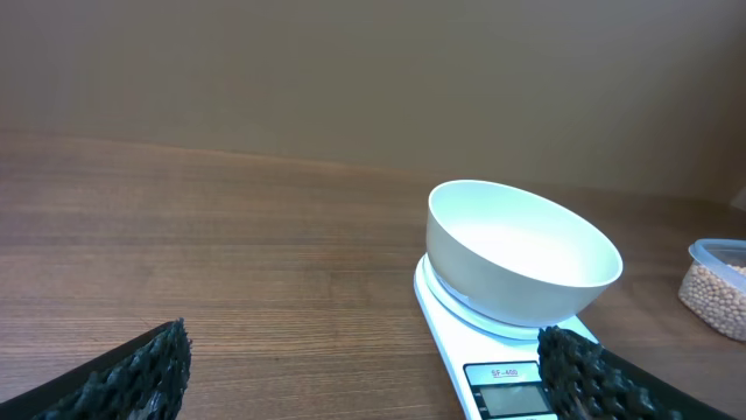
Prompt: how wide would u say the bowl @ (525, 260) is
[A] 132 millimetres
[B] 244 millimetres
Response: [A]

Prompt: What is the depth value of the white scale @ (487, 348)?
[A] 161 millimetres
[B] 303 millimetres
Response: [B]

